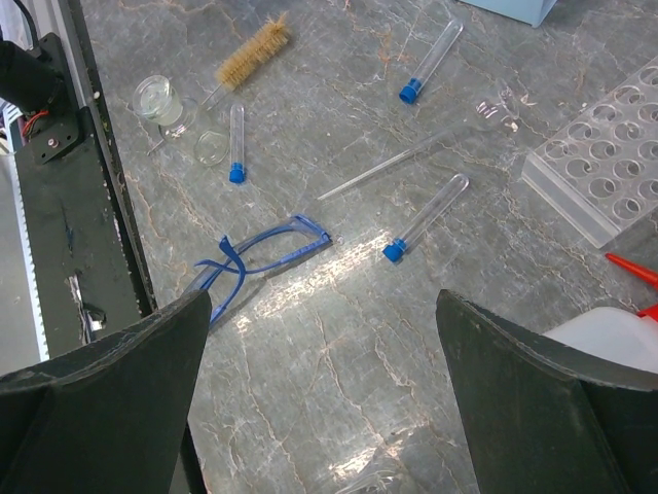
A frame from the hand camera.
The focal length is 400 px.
Side offset from my fingertips to the brown bristle brush at pixel x=252, y=54? (in mm)
left by 71 millimetres
What distance along the pointing axis separates the jaws from the white squeeze bottle at pixel x=607, y=334? (in mm)
approx. 26 millimetres
How far forward is the brown bristle brush at pixel x=252, y=54, measured from the fingertips along where the gripper points? (in mm)
approx. 328 millimetres
Estimate the left/right move needed to align the gripper with the white squeeze bottle at pixel x=607, y=334. (in mm)
right by 160 millimetres
